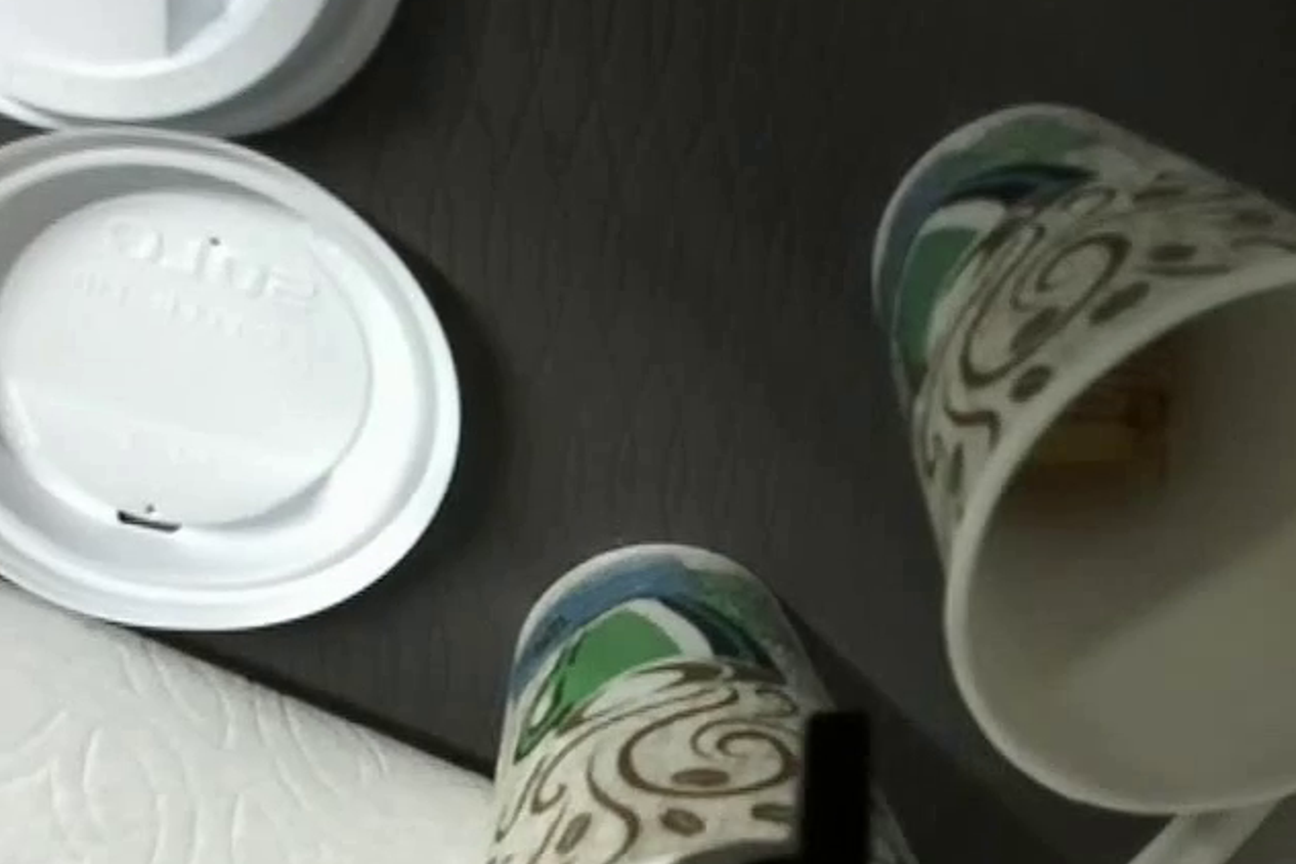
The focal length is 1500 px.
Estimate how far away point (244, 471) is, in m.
0.281
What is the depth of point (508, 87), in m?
0.256
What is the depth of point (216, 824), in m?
0.283
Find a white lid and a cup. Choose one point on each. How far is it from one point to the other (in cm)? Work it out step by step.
White lid: pixel (158, 367), depth ≈ 26.7 cm
Cup: pixel (668, 695), depth ≈ 26.1 cm
Gap in the image plane ≈ 10.8 cm
Depth gap = 26.7 − 26.1 = 0.6 cm
Distance = √(gap in the image plane² + depth gap²) = √(10.8² + 0.6²) = 10.8 cm
